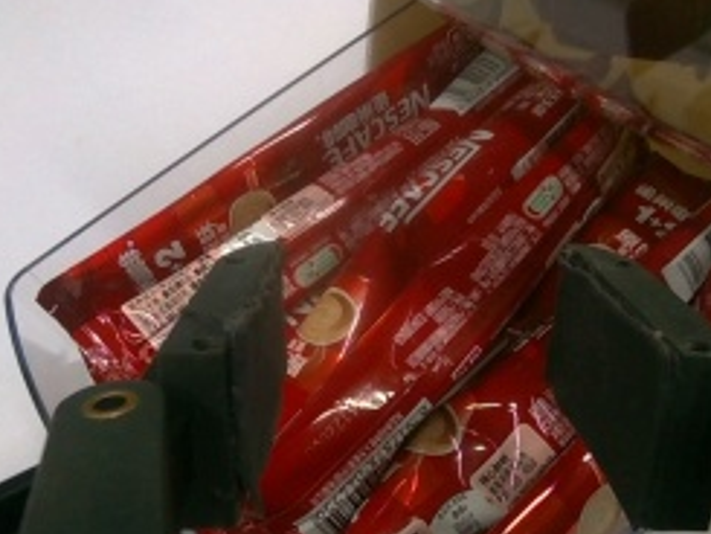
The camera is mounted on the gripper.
the point at 692,474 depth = 3 inches
depth of the point at 468,422 = 5 inches
sensor-to-point at 555,407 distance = 5 inches
farthest of the point at 140,387 and the point at 607,129 = The point at 607,129
the point at 378,71 camera distance = 7 inches
straight-line distance the point at 378,71 to the point at 692,474 = 5 inches
camera depth of the point at 79,277 = 5 inches
distance from the point at 555,407 to the point at 79,277 = 4 inches
